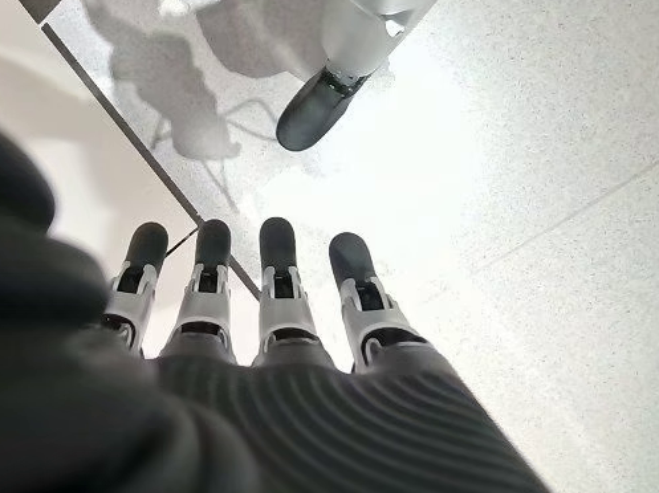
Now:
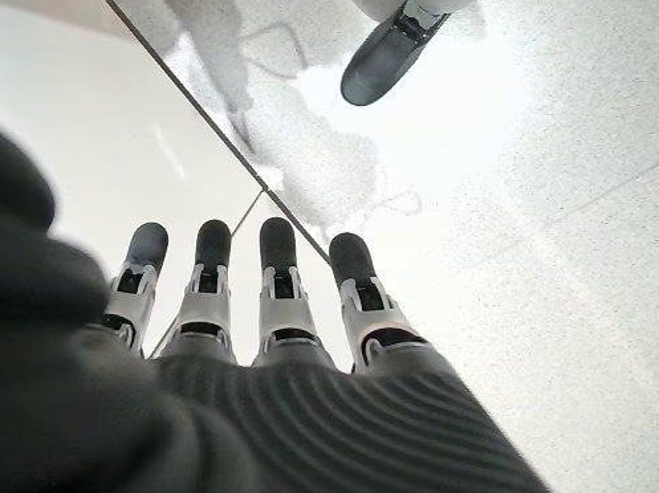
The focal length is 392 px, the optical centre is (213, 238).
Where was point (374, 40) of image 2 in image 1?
[302, 94]
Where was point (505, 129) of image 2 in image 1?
[428, 179]
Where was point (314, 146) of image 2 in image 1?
[254, 187]
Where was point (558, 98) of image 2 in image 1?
[474, 152]
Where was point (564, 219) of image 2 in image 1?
[487, 266]
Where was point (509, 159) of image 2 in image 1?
[434, 207]
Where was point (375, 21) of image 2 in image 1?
[306, 80]
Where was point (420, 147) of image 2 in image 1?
[352, 193]
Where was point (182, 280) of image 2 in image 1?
hidden
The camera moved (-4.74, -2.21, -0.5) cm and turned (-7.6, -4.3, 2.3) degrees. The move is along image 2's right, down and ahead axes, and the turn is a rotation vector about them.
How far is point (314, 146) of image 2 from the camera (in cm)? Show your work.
In image 1: (254, 187)
Lens distortion: small
Without the rotation = (254, 187) rotated by (7.6, 4.3, -2.3) degrees = (282, 130)
Disparity in x = 282 − 314 = -32 px
Pixels from centre = 282 − 213 = 69 px
Depth = (focal length × move right − pixels from centre × move ahead) / disparity = (392 × (-4.74) − 69 × (-0.5)) / (-32) = (-1858.08 − (-34.5)) / (-32) = -1823.58 / (-32) = 57.0 cm
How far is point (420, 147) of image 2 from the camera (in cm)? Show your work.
In image 1: (352, 193)
Lens distortion: small
Without the rotation = (352, 193) rotated by (7.6, 4.3, -2.3) degrees = (387, 130)
Disparity in x = 387 − 420 = -33 px
Pixels from centre = 387 − 213 = 174 px
Depth = (focal length × move right − pixels from centre × move ahead) / disparity = (392 × (-4.74) − 174 × (-0.5)) / (-33) = (-1858.08 − (-87)) / (-33) = -1771.08 / (-33) = 53.7 cm
